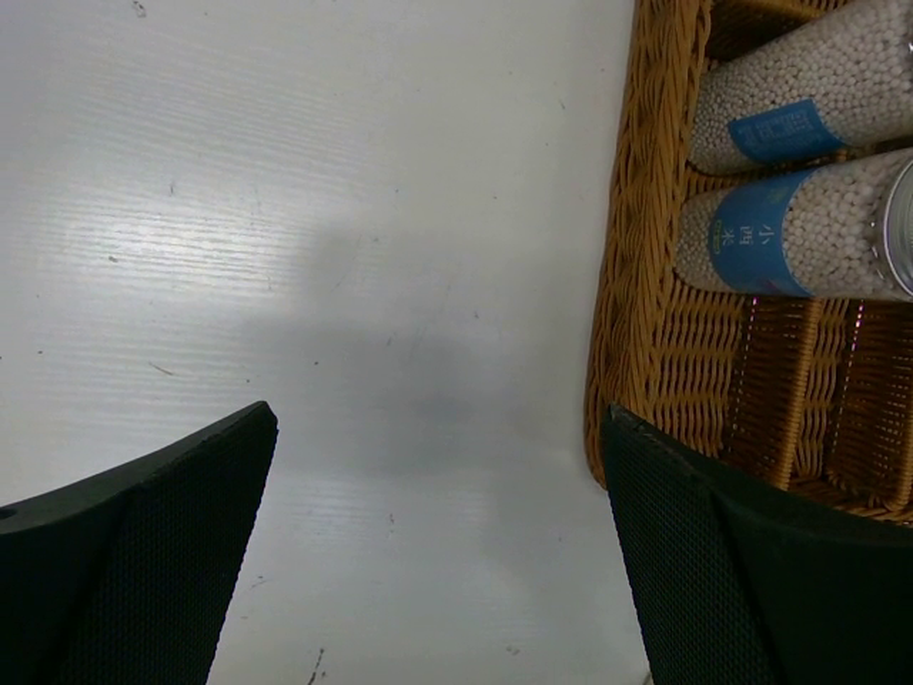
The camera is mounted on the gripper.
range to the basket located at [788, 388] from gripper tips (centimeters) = 24.6
